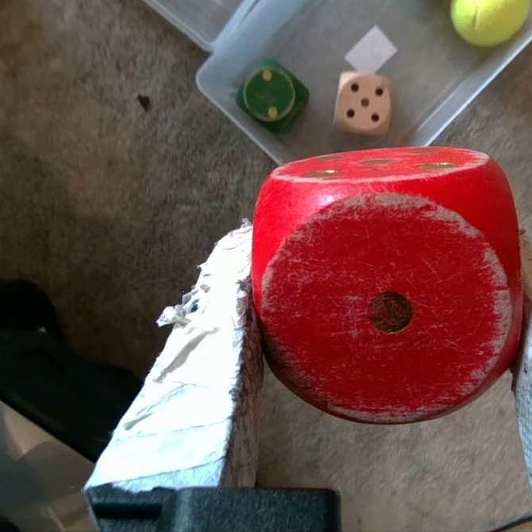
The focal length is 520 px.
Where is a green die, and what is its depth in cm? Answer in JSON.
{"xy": [271, 94], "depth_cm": 43.9}
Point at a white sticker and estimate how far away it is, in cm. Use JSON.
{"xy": [373, 50], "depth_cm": 48.0}
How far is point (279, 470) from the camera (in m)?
0.591
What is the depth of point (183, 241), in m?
0.526
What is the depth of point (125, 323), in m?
0.547
